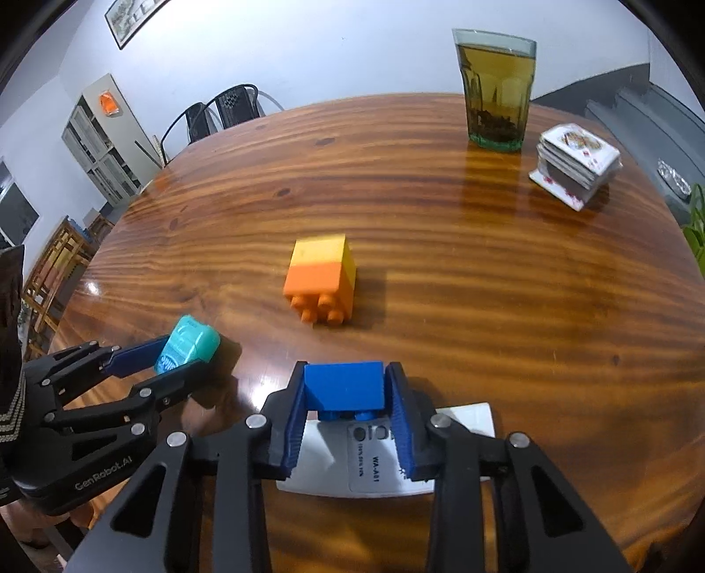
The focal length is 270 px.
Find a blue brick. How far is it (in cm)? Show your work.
Position in the image: (353, 386)
Edge pixels: (343, 363), (345, 411)
Span in pixels = sqrt((345 - 343)^2 + (411 - 363)^2) = 48 px
Actual span: about 1.9 cm
Depth = focal length * actual span / span in pixels = 270 * 1.9 / 48 = 10.7 cm
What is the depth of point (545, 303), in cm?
13.4
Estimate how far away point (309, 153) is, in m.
0.29
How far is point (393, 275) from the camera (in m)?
0.17
